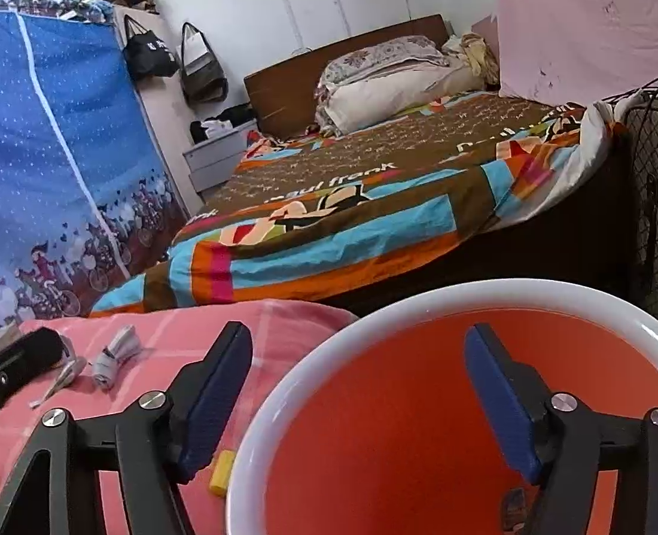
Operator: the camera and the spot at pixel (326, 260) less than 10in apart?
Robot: no
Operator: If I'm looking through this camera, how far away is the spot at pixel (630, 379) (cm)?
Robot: 17.1cm
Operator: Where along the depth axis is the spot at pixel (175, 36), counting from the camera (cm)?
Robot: 215.6cm
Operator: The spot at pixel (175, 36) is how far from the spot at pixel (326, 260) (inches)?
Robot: 100.1in
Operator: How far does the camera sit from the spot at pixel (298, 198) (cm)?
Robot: 94.9cm
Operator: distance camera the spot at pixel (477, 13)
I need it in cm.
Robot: 158.7cm
